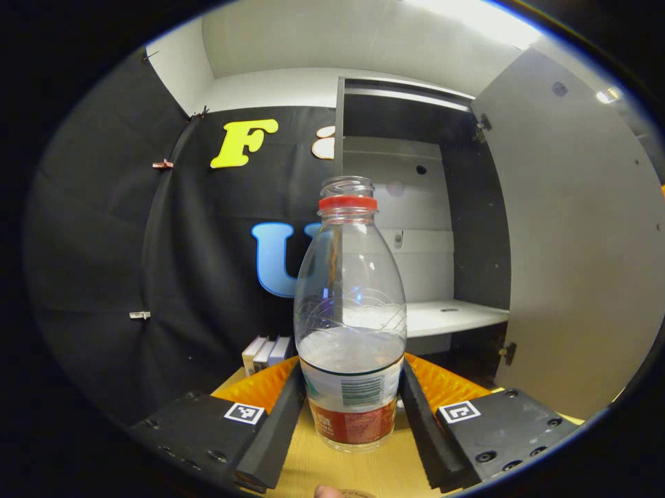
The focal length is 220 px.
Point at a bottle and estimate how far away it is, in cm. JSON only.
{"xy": [350, 308], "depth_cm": 9.7}
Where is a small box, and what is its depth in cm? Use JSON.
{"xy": [249, 355], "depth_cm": 40.7}
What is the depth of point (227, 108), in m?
0.81
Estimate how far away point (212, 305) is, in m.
0.71
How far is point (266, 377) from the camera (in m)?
0.10
